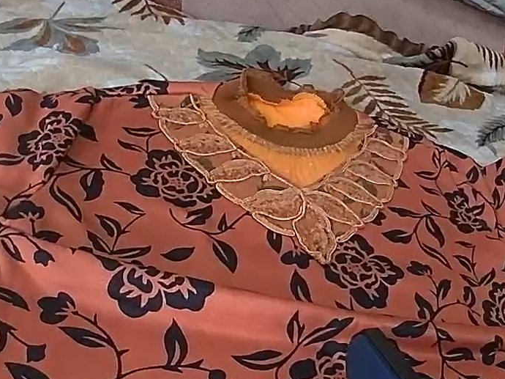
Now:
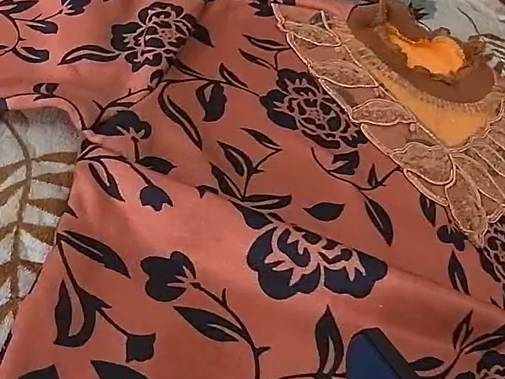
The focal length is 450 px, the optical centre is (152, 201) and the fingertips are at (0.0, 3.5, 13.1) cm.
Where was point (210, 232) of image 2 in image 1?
[84, 277]
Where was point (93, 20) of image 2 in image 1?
[4, 133]
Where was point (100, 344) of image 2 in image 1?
[10, 352]
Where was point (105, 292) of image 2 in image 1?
[13, 320]
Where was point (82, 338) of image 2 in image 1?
out of view
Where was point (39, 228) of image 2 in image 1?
out of view
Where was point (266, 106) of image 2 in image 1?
[136, 182]
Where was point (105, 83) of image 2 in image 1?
[12, 181]
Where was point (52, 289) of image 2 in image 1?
out of view
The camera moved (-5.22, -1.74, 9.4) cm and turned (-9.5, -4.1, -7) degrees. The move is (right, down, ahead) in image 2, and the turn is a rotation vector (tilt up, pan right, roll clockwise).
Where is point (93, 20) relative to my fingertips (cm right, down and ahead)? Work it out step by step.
In image 1: (4, 133)
Lens distortion: too large to triangulate
Estimated depth ≈ 27.4 cm
Right of the camera ≈ -3.9 cm
Down from the camera ≈ -11.7 cm
Offset = (right, down, depth) - fingertips = (-3.9, -11.7, 27.4) - (0.0, 3.5, 13.1) = (-3.9, -15.2, 14.3) cm
If I closed now, would that point be between the fingertips? no
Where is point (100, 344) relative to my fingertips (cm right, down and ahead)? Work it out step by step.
In image 1: (10, 352)
Lens distortion: too large to triangulate
Estimated depth ≈ 16.3 cm
Right of the camera ≈ -2.0 cm
Down from the camera ≈ 5.4 cm
Offset = (right, down, depth) - fingertips = (-2.0, 5.4, 16.3) - (0.0, 3.5, 13.1) = (-2.0, 1.9, 3.2) cm
If I closed now, would that point be between the fingertips? no
